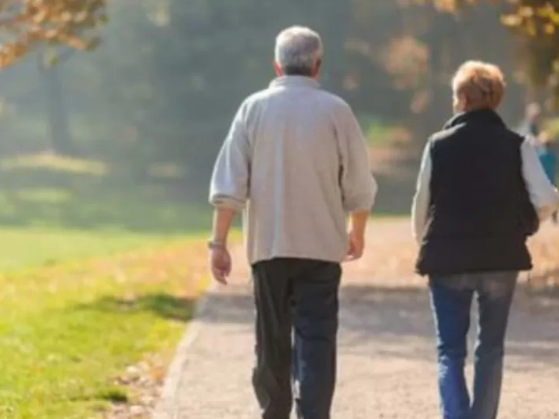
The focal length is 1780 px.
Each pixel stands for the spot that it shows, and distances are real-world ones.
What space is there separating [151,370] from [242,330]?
2573 millimetres

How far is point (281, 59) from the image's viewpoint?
844 cm

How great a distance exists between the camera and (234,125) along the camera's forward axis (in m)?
8.40

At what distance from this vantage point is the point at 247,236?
8.46 metres

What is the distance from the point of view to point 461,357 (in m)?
8.49

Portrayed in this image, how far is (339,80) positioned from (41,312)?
41.6m

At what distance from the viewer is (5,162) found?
72040mm

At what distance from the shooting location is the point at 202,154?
62.8 m

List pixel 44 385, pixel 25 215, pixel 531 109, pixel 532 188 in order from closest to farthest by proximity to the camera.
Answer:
pixel 532 188 → pixel 44 385 → pixel 531 109 → pixel 25 215

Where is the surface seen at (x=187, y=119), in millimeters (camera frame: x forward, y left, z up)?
(60323, 3124, 3059)

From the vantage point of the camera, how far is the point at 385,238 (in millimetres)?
31317

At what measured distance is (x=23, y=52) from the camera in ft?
67.7

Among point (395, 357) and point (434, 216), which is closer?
point (434, 216)

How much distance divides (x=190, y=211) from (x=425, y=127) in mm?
11103

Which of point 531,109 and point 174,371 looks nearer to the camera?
point 174,371

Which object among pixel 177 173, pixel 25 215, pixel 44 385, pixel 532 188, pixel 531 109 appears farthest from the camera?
pixel 177 173

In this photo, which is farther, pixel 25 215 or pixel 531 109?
pixel 25 215

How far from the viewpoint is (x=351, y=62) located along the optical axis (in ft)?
190

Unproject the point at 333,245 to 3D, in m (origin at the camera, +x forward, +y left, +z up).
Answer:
(8.31, -0.25, -0.17)

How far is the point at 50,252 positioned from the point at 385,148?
3042cm

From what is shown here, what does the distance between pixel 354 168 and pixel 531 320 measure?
770 centimetres

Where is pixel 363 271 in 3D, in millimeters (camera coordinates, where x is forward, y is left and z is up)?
(22986, -1086, -800)

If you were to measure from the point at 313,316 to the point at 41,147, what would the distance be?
234ft
